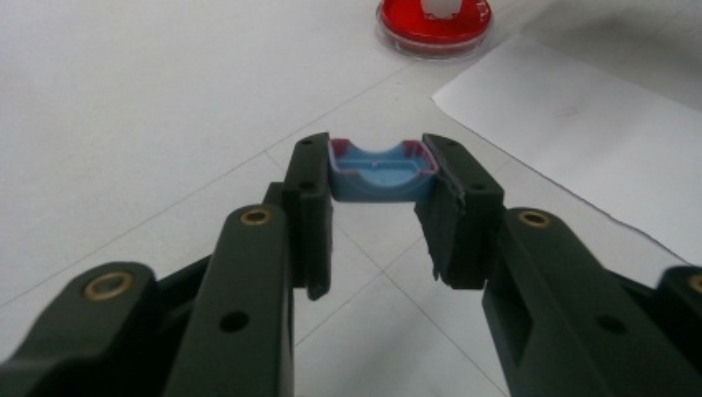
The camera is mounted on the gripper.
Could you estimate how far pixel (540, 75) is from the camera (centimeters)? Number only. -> 22.7
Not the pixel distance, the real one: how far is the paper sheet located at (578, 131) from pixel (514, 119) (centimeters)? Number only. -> 3.5
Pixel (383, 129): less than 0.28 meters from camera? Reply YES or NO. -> YES
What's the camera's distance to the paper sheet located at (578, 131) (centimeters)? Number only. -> 19.8
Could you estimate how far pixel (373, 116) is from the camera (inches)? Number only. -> 8.2
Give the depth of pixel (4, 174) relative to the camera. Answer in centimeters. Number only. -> 18.7
